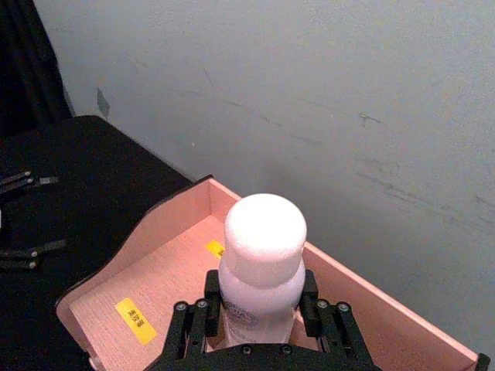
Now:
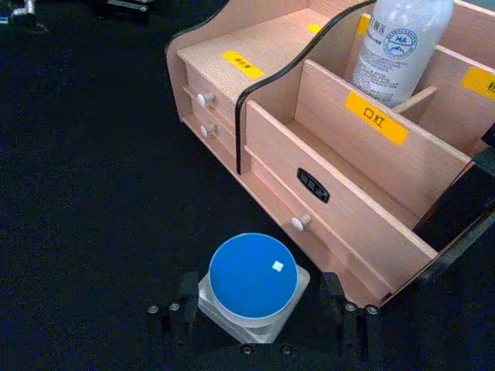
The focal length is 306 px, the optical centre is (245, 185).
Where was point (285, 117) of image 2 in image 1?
out of view
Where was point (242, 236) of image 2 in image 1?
out of view
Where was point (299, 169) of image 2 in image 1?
out of view
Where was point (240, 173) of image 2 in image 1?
out of view
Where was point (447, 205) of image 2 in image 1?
out of view
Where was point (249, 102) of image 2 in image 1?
out of view
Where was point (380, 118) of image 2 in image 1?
out of view
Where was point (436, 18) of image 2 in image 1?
hidden
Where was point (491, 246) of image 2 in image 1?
out of view
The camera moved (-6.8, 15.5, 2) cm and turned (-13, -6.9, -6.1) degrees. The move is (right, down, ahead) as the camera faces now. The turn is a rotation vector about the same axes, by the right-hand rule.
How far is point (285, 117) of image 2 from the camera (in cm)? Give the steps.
Match in image 1: out of view, so can't triangulate
Depth ~ 27.3 cm
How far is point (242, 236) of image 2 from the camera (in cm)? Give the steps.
Match in image 1: out of view, so can't triangulate
Depth ~ 19.9 cm
